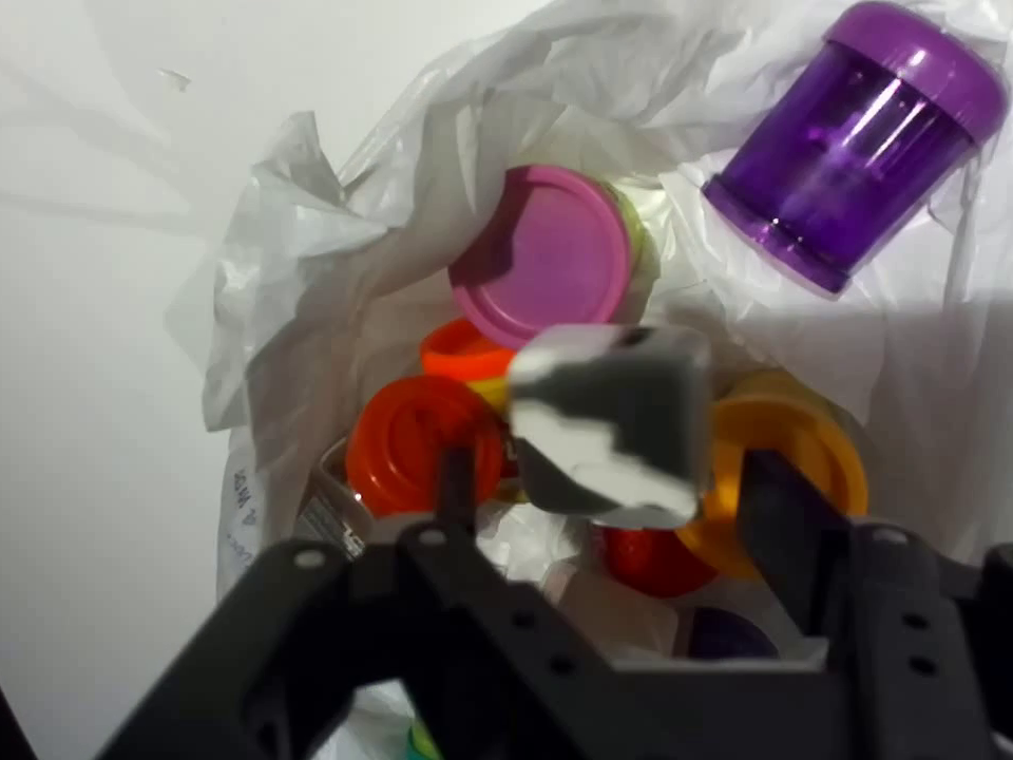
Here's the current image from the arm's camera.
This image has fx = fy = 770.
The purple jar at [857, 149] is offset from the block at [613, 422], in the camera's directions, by 2.4 in right, 2.5 in up and 0.7 in forward.
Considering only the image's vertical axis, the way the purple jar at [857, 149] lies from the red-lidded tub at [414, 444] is up.
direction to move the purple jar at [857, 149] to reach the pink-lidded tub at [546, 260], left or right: left
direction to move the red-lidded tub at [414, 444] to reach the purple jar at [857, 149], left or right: right
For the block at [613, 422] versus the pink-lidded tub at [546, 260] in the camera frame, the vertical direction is down.
